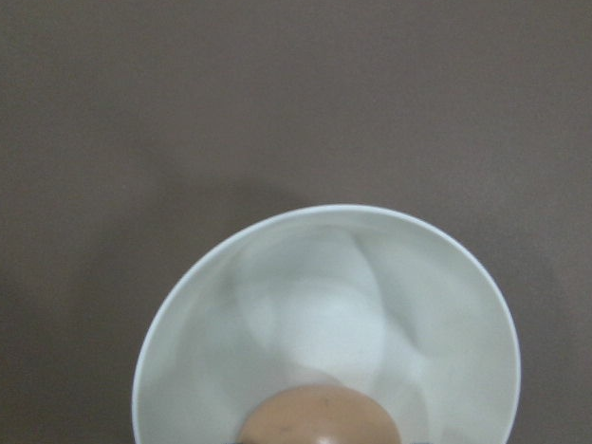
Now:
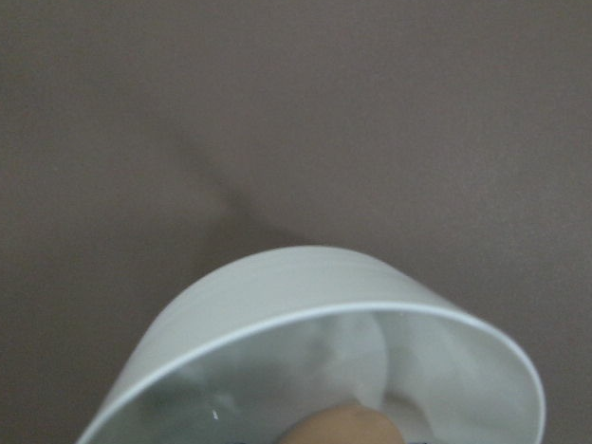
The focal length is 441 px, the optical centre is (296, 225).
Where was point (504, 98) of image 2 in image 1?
[523, 115]
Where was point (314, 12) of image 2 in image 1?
[357, 36]
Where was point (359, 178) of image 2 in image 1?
[393, 186]
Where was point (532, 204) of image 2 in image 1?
[547, 211]
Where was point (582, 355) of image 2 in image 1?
[590, 349]
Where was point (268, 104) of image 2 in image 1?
[314, 118]
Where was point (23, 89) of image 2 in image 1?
[96, 101]
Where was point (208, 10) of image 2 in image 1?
[263, 33]
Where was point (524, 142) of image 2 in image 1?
[540, 155]
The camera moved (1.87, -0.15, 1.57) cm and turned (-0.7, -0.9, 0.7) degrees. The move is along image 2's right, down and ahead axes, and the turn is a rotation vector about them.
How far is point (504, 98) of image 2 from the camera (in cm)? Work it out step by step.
In image 1: (523, 115)
Lens distortion: small
Corrected for the turn = (523, 115) rotated by (0.7, 0.9, -0.7) degrees = (531, 105)
Parallax in x = 531 - 504 = 27 px
Pixels from centre = 531 - 296 = 235 px
Depth = (focal length * move right - pixels from centre * move ahead) / parallax = (441 * 1.87 - 235 * 1.57) / 27 = (824.67 - 368.95) / 27 = 455.72 / 27 = 16.9 cm
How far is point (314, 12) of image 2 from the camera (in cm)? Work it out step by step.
In image 1: (357, 36)
Lens distortion: small
Corrected for the turn = (357, 36) rotated by (0.7, 0.9, -0.7) degrees = (362, 28)
Parallax in x = 362 - 314 = 48 px
Pixels from centre = 362 - 296 = 66 px
Depth = (focal length * move right - pixels from centre * move ahead) / parallax = (441 * 1.87 - 66 * 1.57) / 48 = (824.67 - 103.62) / 48 = 721.05 / 48 = 15.0 cm
